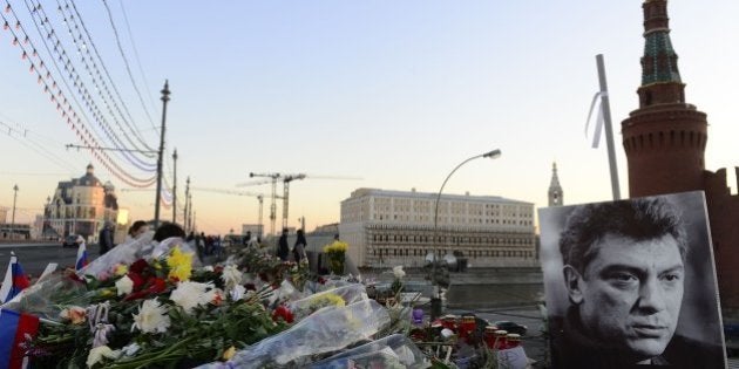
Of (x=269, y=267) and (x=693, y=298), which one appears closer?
(x=693, y=298)

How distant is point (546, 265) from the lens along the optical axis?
6.57 meters

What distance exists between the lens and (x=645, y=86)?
1271 inches

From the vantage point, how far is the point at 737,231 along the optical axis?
28562mm

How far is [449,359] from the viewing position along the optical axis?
9.57ft

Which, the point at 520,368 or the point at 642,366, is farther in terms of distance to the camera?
the point at 642,366

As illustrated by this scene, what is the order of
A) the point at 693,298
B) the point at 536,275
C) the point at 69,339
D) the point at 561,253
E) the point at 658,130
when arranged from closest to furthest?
the point at 69,339, the point at 693,298, the point at 561,253, the point at 658,130, the point at 536,275

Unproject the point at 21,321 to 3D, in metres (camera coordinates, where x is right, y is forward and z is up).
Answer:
(-1.82, 2.86, -0.72)

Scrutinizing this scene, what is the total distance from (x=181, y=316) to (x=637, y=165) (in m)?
33.7

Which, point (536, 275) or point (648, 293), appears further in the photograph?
point (536, 275)

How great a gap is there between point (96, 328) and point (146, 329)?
405 mm

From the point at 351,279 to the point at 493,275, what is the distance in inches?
1212

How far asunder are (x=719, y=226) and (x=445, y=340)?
31903 mm

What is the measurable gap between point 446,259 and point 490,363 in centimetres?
4291

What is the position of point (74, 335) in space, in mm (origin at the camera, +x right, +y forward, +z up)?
(-1448, 2689, -743)

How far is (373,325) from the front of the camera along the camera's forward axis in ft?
7.57

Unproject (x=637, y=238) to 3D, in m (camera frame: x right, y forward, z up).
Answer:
(2.82, 5.77, -0.57)

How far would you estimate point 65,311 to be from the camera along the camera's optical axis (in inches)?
115

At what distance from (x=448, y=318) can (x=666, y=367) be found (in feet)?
8.18

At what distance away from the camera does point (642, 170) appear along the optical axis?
31516mm

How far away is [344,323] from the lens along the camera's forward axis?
7.29ft

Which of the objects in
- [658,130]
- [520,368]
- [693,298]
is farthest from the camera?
[658,130]

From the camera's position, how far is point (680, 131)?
30.2 m
